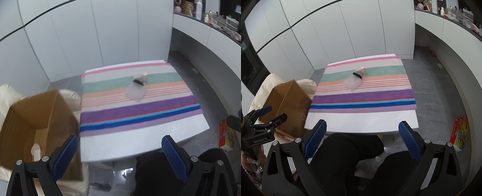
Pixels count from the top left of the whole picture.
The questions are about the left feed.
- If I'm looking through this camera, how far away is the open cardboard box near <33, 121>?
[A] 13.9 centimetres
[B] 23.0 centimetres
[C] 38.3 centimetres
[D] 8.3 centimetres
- [C]
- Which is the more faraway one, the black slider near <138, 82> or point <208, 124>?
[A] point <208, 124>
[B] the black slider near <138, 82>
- [A]
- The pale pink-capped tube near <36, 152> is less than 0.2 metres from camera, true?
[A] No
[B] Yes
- [A]
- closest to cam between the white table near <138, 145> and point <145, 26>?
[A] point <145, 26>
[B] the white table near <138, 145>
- [B]
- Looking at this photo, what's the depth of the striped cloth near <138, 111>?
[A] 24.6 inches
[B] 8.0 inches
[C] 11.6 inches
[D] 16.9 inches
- [D]
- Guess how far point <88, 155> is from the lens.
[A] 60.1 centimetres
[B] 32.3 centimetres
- [B]
